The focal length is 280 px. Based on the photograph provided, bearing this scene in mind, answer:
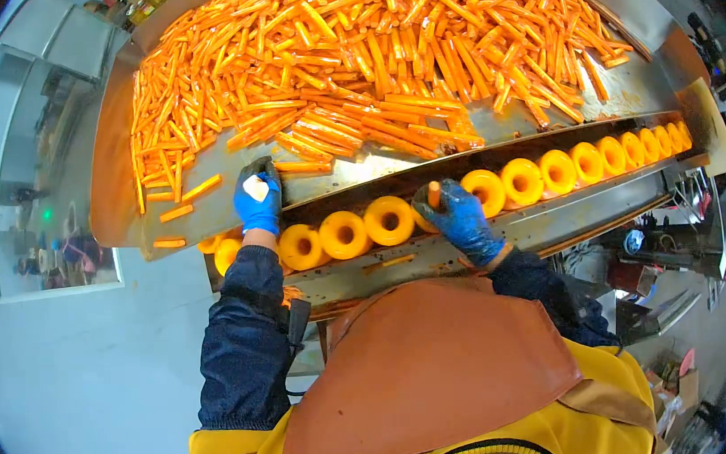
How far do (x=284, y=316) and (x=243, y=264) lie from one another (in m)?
0.090

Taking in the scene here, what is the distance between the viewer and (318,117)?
0.449m

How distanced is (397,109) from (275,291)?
33.3cm

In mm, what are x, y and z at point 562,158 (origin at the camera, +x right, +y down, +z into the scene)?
(380, -131, 411)

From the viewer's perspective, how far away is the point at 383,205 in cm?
47.2

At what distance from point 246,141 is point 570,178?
0.643 m

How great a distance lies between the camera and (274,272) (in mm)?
372

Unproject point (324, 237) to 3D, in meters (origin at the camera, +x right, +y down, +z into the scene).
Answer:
(-0.069, 0.019, 0.495)

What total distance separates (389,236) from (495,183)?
0.211m

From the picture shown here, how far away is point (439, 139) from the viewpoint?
40.7cm

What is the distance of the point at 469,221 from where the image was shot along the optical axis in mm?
388

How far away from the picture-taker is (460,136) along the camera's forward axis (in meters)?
0.403

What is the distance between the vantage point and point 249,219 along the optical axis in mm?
421

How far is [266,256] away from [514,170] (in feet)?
1.432

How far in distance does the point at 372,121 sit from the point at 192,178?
0.432 metres

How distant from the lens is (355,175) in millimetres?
460

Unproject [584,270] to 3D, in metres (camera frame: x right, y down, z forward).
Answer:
(1.100, 0.211, 1.024)

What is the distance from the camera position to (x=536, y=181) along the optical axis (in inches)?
16.83
